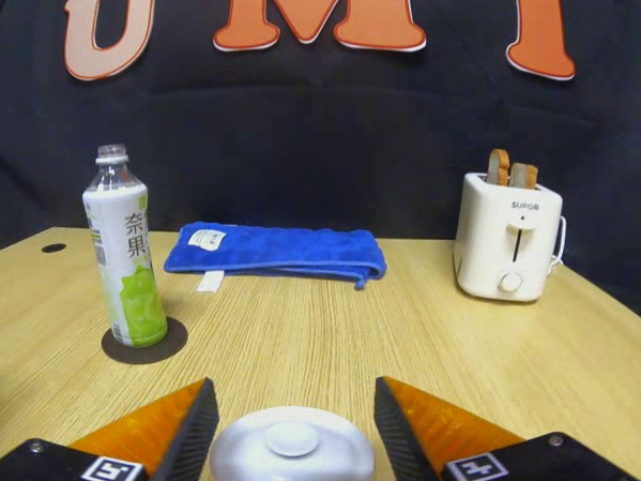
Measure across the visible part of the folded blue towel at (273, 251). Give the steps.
Actual size ≈ 36.0 cm
Endpoints: (176, 243), (385, 261)
Size in the image = √((385 − 176)² + (261 − 243)²) = 210 px
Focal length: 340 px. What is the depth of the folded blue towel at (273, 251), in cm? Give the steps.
Depth = focal length × actual size / size in the image = 340 × 36.0 / 210 = 58.3 cm
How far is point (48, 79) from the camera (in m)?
0.54
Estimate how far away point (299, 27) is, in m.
0.51
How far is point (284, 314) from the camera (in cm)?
40.4
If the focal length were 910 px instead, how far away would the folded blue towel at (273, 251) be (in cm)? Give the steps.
Depth = focal length × actual size / size in the image = 910 × 36.0 / 210 = 156.0 cm
